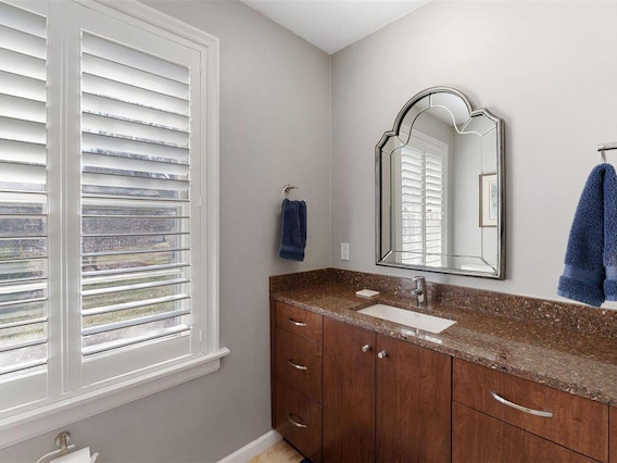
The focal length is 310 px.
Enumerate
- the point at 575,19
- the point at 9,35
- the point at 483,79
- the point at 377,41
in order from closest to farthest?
the point at 9,35 < the point at 575,19 < the point at 483,79 < the point at 377,41

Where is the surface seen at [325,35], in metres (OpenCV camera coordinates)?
(0.11, -1.31, 2.05)

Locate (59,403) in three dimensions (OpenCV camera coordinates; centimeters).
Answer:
(-96, 66, 116)

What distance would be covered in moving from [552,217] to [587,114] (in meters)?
0.43

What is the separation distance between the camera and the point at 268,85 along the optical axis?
6.17 feet

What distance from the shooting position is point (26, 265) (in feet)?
3.65

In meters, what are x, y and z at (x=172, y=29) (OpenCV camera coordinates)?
(-0.65, -0.96, 1.44)

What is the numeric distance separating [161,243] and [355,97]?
157cm

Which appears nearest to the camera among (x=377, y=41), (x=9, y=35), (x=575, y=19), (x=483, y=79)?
(x=9, y=35)

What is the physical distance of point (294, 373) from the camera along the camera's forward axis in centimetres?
176

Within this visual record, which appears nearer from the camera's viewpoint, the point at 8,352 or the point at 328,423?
the point at 8,352

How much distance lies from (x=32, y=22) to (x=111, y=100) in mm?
335

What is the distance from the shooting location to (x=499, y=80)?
60.0 inches

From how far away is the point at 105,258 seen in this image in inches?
50.6

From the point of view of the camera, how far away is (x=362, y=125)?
2.09 metres

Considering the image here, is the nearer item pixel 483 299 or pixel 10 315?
pixel 10 315

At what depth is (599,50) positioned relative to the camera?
4.17 ft

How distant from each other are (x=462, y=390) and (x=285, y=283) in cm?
114

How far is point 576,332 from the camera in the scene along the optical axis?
1304 millimetres

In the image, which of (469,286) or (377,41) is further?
(377,41)

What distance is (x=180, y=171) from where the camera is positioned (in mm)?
1490

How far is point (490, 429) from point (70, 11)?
2176 mm

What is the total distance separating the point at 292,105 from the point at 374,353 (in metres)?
1.56
